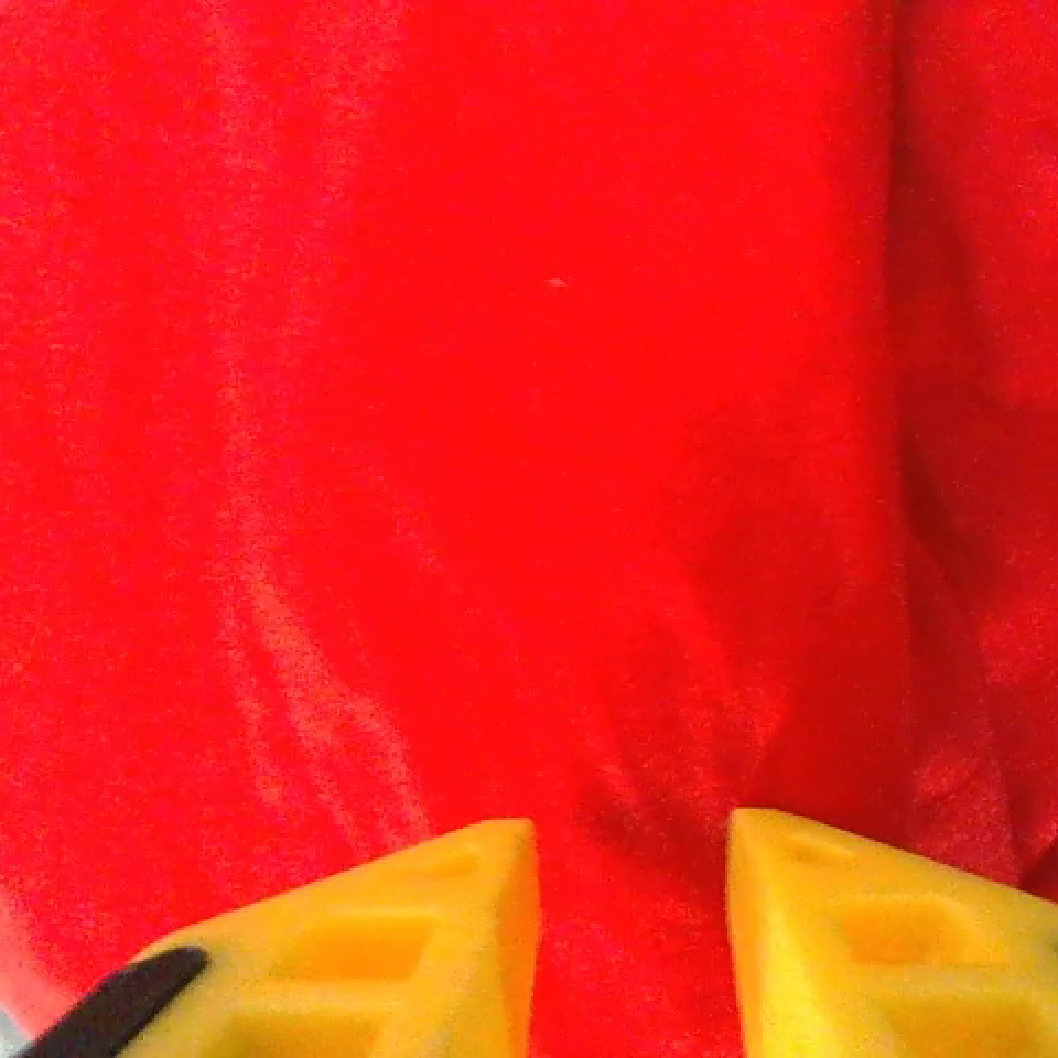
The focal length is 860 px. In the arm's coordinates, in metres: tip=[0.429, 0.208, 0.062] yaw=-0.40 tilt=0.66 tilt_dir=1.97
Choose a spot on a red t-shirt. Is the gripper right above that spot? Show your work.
Red t-shirt: pixel (468, 397)
Where the gripper would land: (730, 787)
Offset right in the image ≈ -0.041 m
Offset up in the image ≈ 0.056 m
Image right, in the arm's axes = (cos(yaw), sin(yaw)) = (cos(-0.40), sin(-0.40)) = (0.921, -0.389)
Image up, in the arm's axes = (-sin(yaw), cos(yaw)) = (0.389, 0.921)
Move = offset right × image right + offset up × image up = -0.041 × (0.921, -0.389) + 0.056 × (0.389, 0.921) = (-0.016, 0.068) m
New position = tip + move = (0.429, 0.208) + (-0.016, 0.068) = (0.413, 0.276) m
Distance to move = √((-0.016)² + 0.068²) = 0.070 m
Lined up (within 0.02 m)? 0.070 ≥ 0.02, so no
